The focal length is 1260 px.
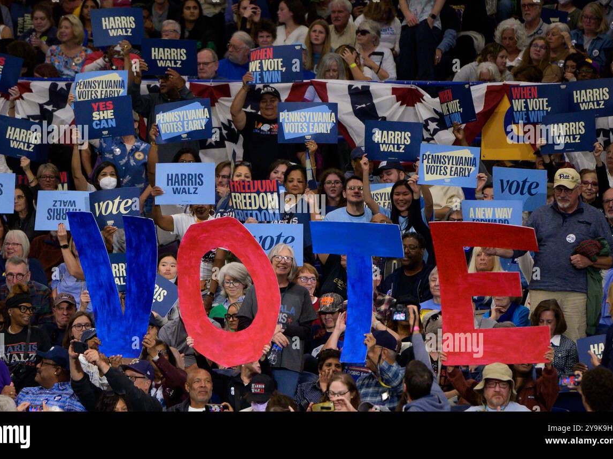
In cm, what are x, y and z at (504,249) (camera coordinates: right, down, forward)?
(160, 16, 1018)

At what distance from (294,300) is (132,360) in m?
1.29

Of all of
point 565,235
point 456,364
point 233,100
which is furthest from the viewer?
point 233,100

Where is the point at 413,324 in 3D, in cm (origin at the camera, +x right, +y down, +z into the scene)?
(73, 65, 858)

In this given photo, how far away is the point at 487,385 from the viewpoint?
8.31m

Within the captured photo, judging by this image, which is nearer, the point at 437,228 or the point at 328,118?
the point at 437,228

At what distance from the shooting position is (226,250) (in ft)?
35.9

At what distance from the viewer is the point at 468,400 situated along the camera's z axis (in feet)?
28.9

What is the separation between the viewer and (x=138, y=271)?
8484mm

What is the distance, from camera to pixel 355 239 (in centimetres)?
858

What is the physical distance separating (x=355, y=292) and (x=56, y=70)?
18.7ft

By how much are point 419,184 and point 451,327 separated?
10.3 feet

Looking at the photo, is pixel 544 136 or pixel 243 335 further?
pixel 544 136

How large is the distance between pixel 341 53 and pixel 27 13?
415 centimetres

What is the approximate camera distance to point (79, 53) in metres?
13.2

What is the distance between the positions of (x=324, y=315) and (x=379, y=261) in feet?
3.71

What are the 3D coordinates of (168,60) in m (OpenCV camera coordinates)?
(-1.34, -1.65, 12.23)

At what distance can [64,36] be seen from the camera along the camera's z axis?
13.1 metres

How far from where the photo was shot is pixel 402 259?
10.4m

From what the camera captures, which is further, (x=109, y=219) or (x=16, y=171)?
(x=16, y=171)

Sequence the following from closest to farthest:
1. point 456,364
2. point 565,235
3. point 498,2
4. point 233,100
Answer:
1. point 456,364
2. point 565,235
3. point 233,100
4. point 498,2

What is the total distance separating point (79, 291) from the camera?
429 inches

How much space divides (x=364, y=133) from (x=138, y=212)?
2889 mm
